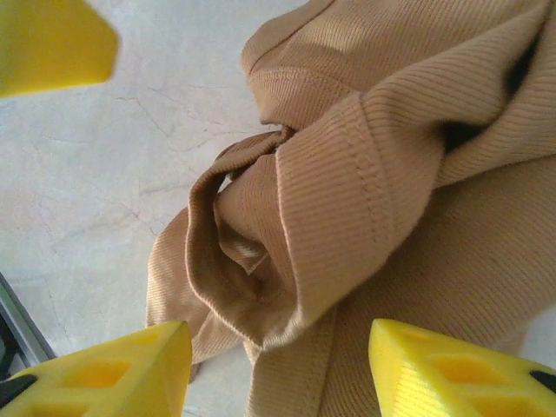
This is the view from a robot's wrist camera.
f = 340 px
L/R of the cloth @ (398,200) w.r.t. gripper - right
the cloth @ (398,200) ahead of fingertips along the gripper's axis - 6 millimetres
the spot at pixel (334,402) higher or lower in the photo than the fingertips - lower
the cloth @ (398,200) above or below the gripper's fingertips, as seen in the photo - above
